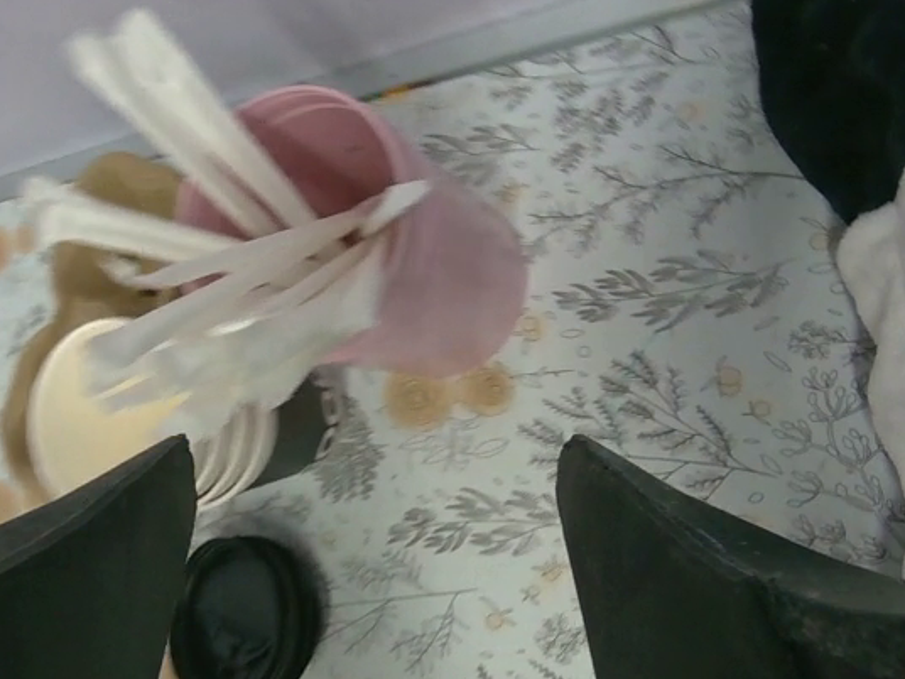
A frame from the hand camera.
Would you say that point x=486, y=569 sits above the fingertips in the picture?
no
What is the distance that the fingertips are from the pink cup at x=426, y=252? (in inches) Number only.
5.0
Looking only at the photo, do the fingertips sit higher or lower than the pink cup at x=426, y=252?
lower
